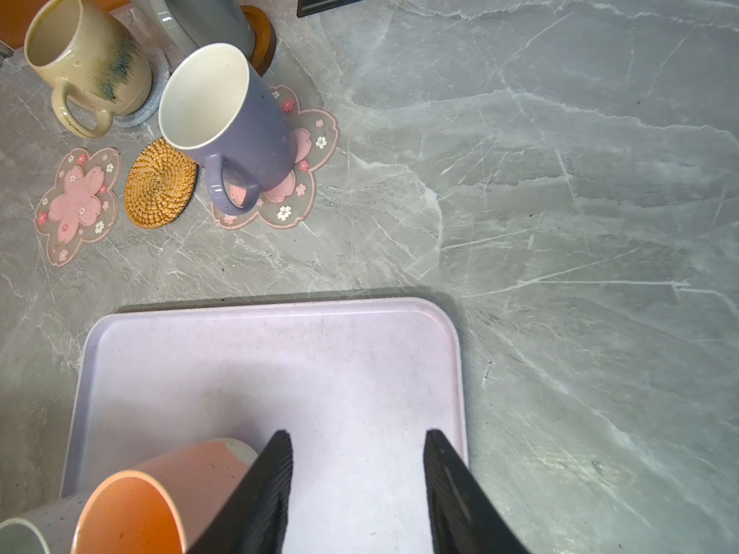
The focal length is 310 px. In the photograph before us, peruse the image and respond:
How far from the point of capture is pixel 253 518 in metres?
0.064

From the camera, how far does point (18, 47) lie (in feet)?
1.799

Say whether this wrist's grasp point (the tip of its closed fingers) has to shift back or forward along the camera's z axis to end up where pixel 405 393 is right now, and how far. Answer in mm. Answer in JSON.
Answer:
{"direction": "forward", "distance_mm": 143}

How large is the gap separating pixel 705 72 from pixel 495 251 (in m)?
0.185

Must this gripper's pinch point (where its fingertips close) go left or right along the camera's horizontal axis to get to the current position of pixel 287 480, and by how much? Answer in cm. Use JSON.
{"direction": "left", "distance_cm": 2.1}

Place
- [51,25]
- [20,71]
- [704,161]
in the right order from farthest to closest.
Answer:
[20,71] → [51,25] → [704,161]

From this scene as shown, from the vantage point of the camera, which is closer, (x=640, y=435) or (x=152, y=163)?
(x=640, y=435)

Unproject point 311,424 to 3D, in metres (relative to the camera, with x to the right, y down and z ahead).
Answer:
(-0.047, 0.112, 0.254)

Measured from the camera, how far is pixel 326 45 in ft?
1.068

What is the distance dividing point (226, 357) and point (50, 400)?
242mm

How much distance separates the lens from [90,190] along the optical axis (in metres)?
0.384

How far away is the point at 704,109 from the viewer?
223 mm

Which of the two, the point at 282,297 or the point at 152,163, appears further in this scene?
the point at 152,163

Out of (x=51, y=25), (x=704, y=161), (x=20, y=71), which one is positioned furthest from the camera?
(x=20, y=71)

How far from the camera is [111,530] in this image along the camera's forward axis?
0.657 feet

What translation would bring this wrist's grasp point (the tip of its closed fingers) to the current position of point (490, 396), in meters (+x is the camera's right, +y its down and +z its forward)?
(0.089, 0.031, 0.130)

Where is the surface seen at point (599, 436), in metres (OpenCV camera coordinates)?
(0.147, 0.095, 0.207)

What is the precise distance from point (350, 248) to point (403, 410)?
0.430 ft

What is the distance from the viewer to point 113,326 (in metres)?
0.328

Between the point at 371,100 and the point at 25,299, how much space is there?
0.490m

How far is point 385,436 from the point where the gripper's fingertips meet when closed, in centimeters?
15.5

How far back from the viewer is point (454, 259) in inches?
9.86

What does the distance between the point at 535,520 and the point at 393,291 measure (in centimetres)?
16.9

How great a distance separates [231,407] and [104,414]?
0.514ft

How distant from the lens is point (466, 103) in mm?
271

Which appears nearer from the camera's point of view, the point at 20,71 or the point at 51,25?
the point at 51,25

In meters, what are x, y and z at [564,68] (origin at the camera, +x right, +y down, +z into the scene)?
(0.158, -0.158, 0.254)
